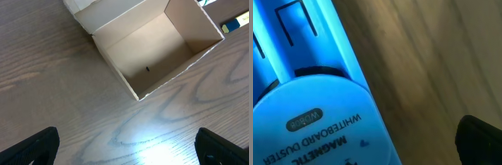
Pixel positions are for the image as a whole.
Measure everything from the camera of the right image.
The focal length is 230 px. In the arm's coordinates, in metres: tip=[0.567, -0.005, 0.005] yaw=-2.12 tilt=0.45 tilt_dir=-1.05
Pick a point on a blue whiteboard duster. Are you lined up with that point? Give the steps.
Blue whiteboard duster: at (285, 86)
Going straight down, the gripper lands at: (345, 133)
Gap right in the picture ≈ -0.024 m
Gap up in the picture ≈ 0.024 m
Picture right, in the arm's axes = (cos(yaw), sin(yaw)) = (cos(-2.12), sin(-2.12)) = (-0.522, -0.853)
Picture up, in the arm's axes = (-sin(yaw), cos(yaw)) = (0.853, -0.522)
Move = gap right * picture right + gap up * picture up = -0.024 * (-0.522, -0.853) + 0.024 * (0.853, -0.522) = (0.033, 0.008) m
New position = tip + move = (0.567, -0.005) + (0.033, 0.008) = (0.600, 0.003) m
Distance to move = sqrt(0.033^2 + 0.008^2) = 0.034 m
Lined up (within 0.02 m)? 0.034 >= 0.02, so no
